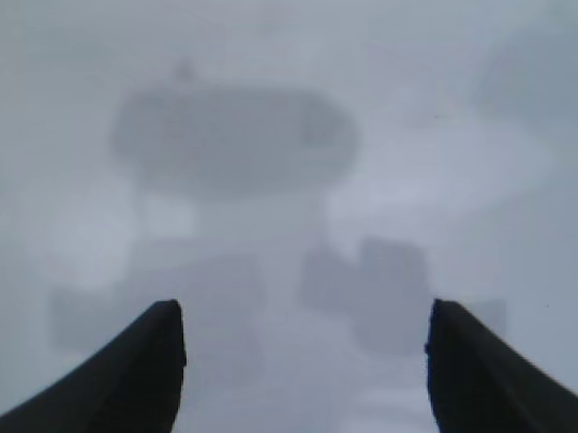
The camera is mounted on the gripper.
i need the depth for the spot at x=361, y=259 Answer: 0.138 metres.
How far off is the spot at x=137, y=421 from whoever took this picture? Answer: Roughly 0.096 metres.
Does the spot at x=232, y=411 appear deeper in the image than the spot at x=483, y=421? Answer: yep
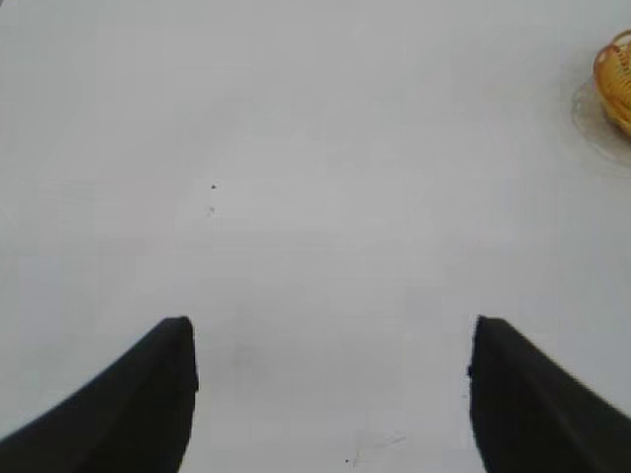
i need the depth for the spot at x=581, y=98 Answer: 0.343 metres.
How far off is the spot at x=332, y=160 from whoever took this picture? Answer: Roughly 0.321 metres.
Does the spot at x=472, y=137 appear deeper in the image than the spot at x=337, y=354? Answer: yep
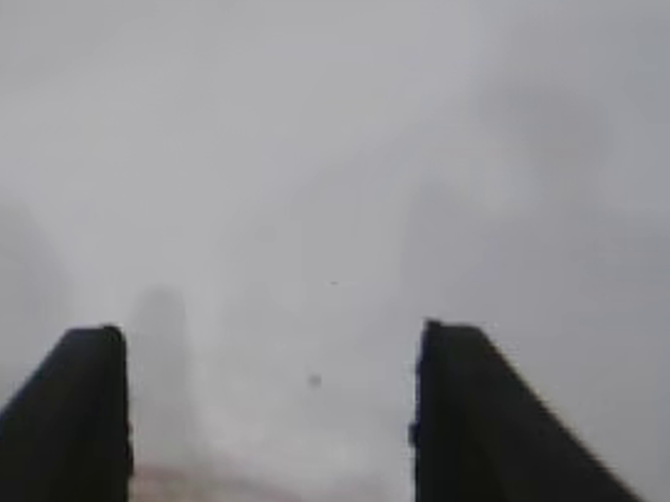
i need the depth for the spot at x=194, y=374 Answer: 0.275 metres.
How far off is the spot at x=255, y=137 from whoever took this picture? Answer: Roughly 0.292 metres.
